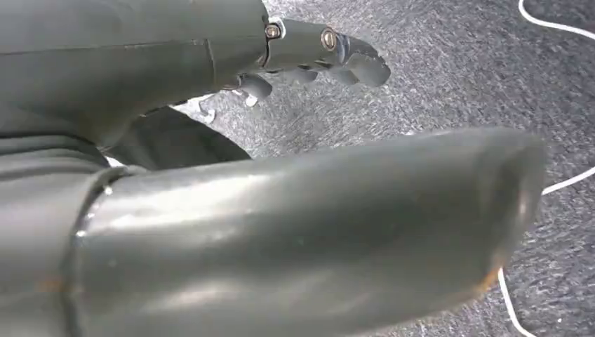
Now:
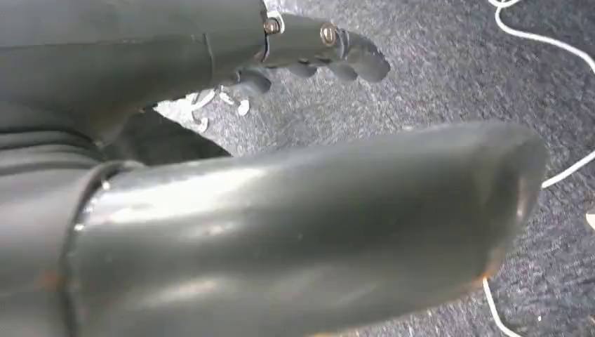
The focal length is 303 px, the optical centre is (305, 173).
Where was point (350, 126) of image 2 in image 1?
[362, 119]
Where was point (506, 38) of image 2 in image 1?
[529, 28]
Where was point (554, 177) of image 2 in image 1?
[579, 175]
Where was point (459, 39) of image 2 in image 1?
[478, 30]
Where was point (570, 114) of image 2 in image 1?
out of view
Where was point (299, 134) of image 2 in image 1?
[309, 127]
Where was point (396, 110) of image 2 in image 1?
[411, 103]
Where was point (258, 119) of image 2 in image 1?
[267, 111]
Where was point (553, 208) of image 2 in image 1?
[577, 208]
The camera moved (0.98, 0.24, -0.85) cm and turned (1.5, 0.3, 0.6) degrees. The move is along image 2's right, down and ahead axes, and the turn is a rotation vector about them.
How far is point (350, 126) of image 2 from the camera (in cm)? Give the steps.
Match in image 1: (362, 119)
Lens distortion: small
Without the rotation = (362, 119) rotated by (-1.5, -0.3, -0.6) degrees = (360, 127)
Shift in x = 360 - 350 = 10 px
Pixels from centre = 360 - 305 = 55 px
Depth = (focal length * move right - pixels from centre * move ahead) / shift = (303 * 0.98 - 55 * (-0.85)) / 10 = (296.94 - (-46.75)) / 10 = 343.69 / 10 = 34.4 cm
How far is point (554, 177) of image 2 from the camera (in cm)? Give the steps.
Match in image 1: (579, 175)
Lens distortion: small
Without the rotation = (579, 175) rotated by (-1.5, -0.3, -0.6) degrees = (576, 180)
Shift in x = 576 - 554 = 22 px
Pixels from centre = 576 - 305 = 271 px
Depth = (focal length * move right - pixels from centre * move ahead) / shift = (303 * 0.98 - 271 * (-0.85)) / 22 = (296.94 - (-230.35)) / 22 = 527.29 / 22 = 24.0 cm
